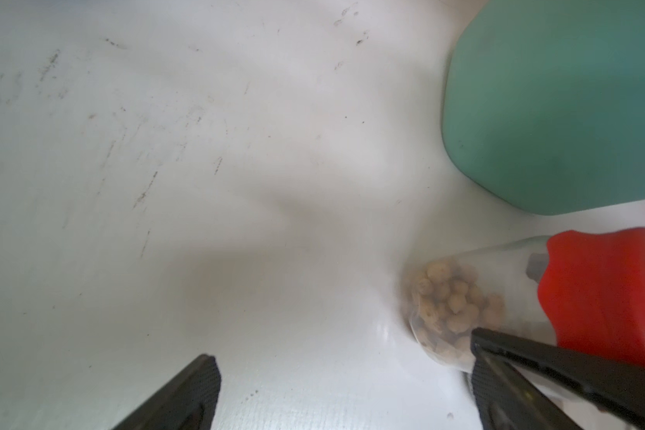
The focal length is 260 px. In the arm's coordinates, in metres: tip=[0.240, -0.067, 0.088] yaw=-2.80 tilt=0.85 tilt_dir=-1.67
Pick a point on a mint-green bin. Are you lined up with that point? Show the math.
Mint-green bin: at (579, 101)
Spot straight below the gripper: (292, 339)
Error right in the picture: about 0.141 m
Error up in the picture: about 0.132 m
Picture right, in the arm's axes = (cos(yaw), sin(yaw)) = (cos(-2.80), sin(-2.80)) = (-0.942, -0.335)
Picture up, in the arm's axes = (-sin(yaw), cos(yaw)) = (0.335, -0.942)
Move = error right * picture right + error up * picture up = 0.141 * (-0.942, -0.335) + 0.132 * (0.335, -0.942) = (-0.089, -0.172) m
Goal = tip + move = (0.240, -0.067) + (-0.089, -0.172) = (0.151, -0.239) m
Length of the move = sqrt((-0.089)^2 + (-0.172)^2) = 0.194 m
Lined up (within 0.02 m)? 0.194 >= 0.02, so no
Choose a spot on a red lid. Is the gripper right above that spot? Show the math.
Red lid: at (619, 299)
Spot straight below the gripper: (292, 339)
Error right in the picture: about 0.077 m
Error up in the picture: about 0.023 m
Picture right, in the arm's axes = (cos(yaw), sin(yaw)) = (cos(-2.80), sin(-2.80)) = (-0.942, -0.335)
Picture up, in the arm's axes = (-sin(yaw), cos(yaw)) = (0.335, -0.942)
Move = error right * picture right + error up * picture up = 0.077 * (-0.942, -0.335) + 0.023 * (0.335, -0.942) = (-0.065, -0.047) m
Goal = tip + move = (0.240, -0.067) + (-0.065, -0.047) = (0.175, -0.114) m
Length of the move = sqrt((-0.065)^2 + (-0.047)^2) = 0.080 m
Lined up (within 0.02 m)? 0.080 >= 0.02, so no
